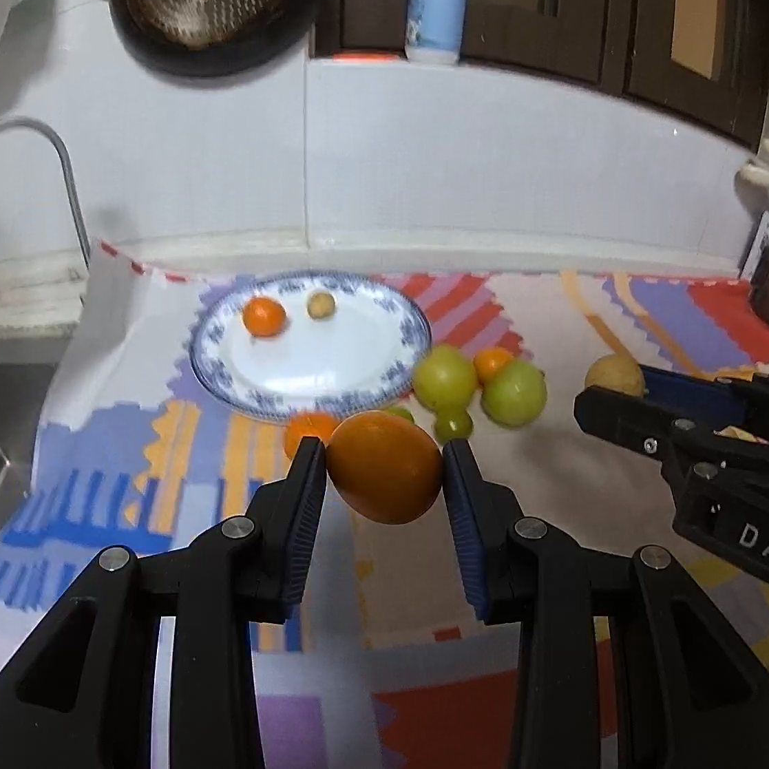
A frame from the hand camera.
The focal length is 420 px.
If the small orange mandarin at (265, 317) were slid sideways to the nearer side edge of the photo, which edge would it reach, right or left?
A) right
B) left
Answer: B) left
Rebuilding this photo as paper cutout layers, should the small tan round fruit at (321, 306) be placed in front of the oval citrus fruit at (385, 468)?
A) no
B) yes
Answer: A) no
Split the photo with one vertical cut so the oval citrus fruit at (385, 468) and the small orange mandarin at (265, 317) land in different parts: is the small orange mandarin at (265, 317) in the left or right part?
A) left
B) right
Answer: A) left
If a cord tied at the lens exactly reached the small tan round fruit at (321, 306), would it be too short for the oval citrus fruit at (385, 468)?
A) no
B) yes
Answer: A) no
